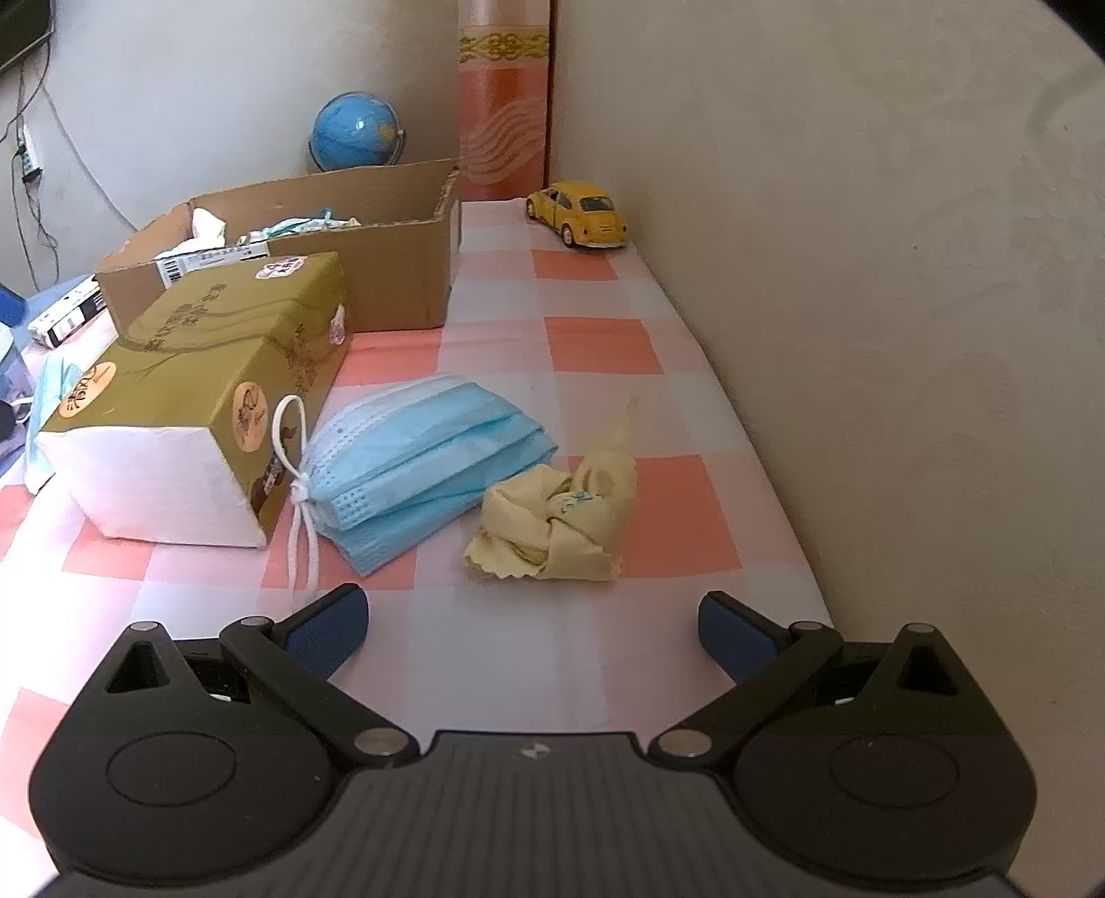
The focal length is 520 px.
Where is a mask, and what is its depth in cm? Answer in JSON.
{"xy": [405, 459], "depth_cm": 16.2}
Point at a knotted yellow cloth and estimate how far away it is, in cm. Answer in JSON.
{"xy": [550, 525], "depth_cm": 14.9}
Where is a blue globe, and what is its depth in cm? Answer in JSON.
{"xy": [358, 129], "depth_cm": 83.5}
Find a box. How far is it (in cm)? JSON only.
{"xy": [159, 444], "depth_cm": 12.9}
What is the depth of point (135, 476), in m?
0.138
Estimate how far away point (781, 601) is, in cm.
15.7
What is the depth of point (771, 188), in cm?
18.3
